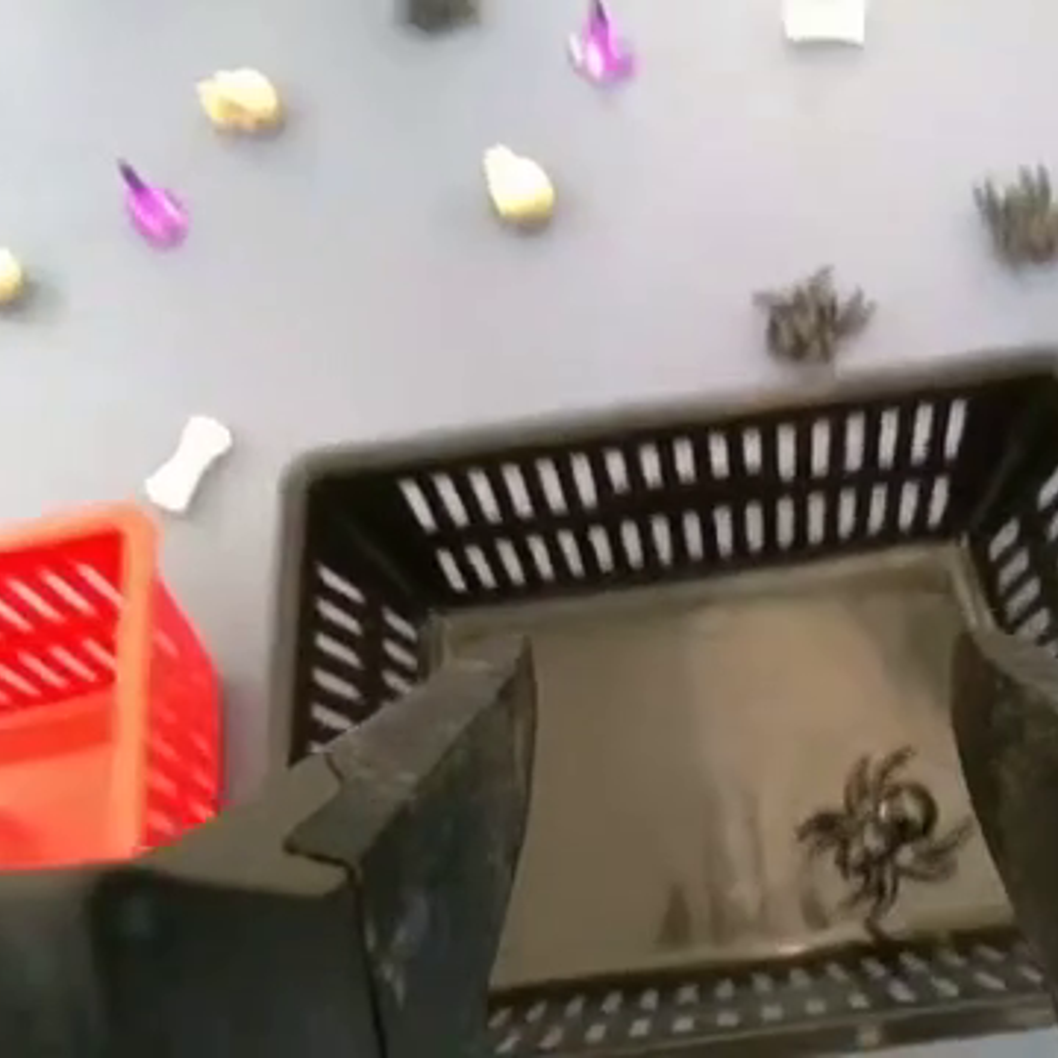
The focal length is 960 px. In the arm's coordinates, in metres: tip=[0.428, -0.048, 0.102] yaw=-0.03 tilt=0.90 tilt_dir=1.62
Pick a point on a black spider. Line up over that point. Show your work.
Black spider: pixel (883, 830)
Where the gripper would land: (748, 869)
Offset right in the picture ≈ 0.028 m
Offset up in the picture ≈ 0.007 m
Picture right, in the arm's axes = (cos(yaw), sin(yaw)) = (cos(-0.03), sin(-0.03)) = (1.000, -0.030)
Picture up, in the arm's axes = (-sin(yaw), cos(yaw)) = (0.030, 1.000)
Move = offset right * picture right + offset up * picture up = 0.028 * (1.000, -0.030) + 0.007 * (0.030, 1.000) = (0.028, 0.006) m
Target = tip + move = (0.428, -0.048) + (0.028, 0.006) = (0.456, -0.042) m
Distance to move = sqrt(0.028^2 + 0.006^2) = 0.029 m
Lined up already (within 0.02 m)? 0.029 >= 0.02, so no
